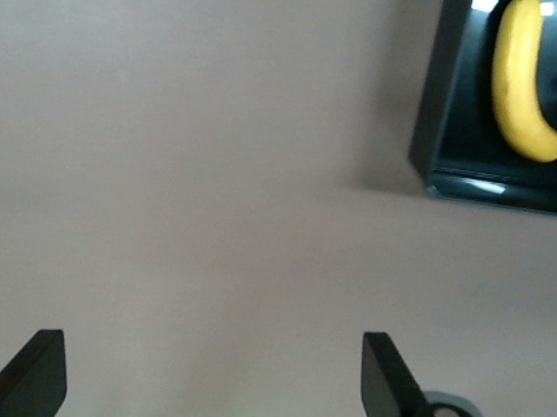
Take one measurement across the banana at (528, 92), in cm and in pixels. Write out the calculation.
Actual size ≈ 16.6 cm
Edge pixels: (504, 13), (550, 160)
Size in pixels = sqrt((550 - 504)^2 + (160 - 13)^2) = 154 px
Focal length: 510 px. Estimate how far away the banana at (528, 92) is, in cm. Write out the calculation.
Depth = focal length * actual size / size in pixels = 510 * 16.6 / 154 = 55.0 cm
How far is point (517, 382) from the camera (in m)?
0.642
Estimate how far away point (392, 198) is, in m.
0.591
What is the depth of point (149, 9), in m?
0.550
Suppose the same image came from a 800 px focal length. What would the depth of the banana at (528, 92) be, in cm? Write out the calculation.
Depth = focal length * actual size / size in pixels = 800 * 16.6 / 154 = 86.2 cm
